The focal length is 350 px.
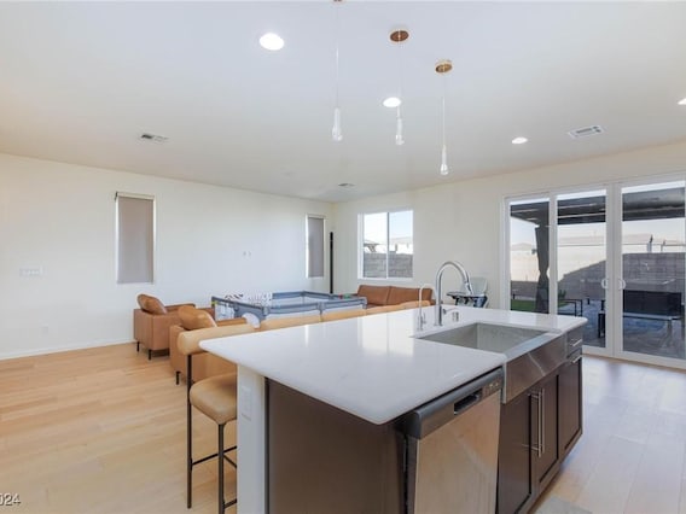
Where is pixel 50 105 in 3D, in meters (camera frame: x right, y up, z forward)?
(-2.75, 1.42, 3.26)

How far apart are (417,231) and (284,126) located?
13.6ft

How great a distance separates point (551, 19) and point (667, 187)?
387cm

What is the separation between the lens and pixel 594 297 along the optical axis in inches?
203

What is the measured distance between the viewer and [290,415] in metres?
1.40

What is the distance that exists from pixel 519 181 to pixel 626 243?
1.71m

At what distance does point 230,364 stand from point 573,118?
14.0ft

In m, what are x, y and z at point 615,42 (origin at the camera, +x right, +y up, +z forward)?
(1.83, 1.44, 2.39)

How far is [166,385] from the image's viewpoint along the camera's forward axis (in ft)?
12.4

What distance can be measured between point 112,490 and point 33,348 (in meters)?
4.14

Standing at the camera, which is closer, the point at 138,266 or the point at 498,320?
the point at 498,320

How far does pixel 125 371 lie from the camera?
4.27m

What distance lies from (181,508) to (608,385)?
421cm

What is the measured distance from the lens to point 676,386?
3814 millimetres

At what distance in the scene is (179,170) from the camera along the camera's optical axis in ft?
18.5

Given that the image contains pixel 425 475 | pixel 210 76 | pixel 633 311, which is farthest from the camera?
pixel 633 311

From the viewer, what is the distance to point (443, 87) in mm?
2980

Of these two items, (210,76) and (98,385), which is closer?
(210,76)

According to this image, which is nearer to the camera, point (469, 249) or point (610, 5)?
point (610, 5)

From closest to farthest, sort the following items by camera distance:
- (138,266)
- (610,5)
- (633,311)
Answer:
(610,5), (633,311), (138,266)

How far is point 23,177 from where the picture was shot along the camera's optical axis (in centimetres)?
487

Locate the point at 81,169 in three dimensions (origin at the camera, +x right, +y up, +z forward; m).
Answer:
(-4.01, 1.34, 5.32)

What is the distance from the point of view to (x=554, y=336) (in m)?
2.03
